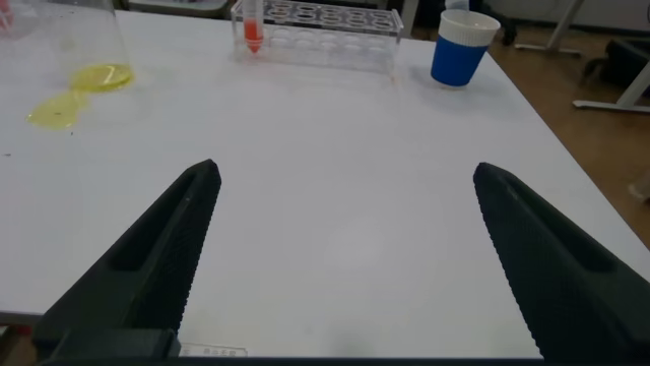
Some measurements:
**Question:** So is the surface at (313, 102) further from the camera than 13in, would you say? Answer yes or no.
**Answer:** yes

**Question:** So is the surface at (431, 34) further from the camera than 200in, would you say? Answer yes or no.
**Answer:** no

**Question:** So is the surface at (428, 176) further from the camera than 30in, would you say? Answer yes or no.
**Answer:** no

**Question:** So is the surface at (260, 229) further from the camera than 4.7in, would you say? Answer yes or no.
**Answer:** yes

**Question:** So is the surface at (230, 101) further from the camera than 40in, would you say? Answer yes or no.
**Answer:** no

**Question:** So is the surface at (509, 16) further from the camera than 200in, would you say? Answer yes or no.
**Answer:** no

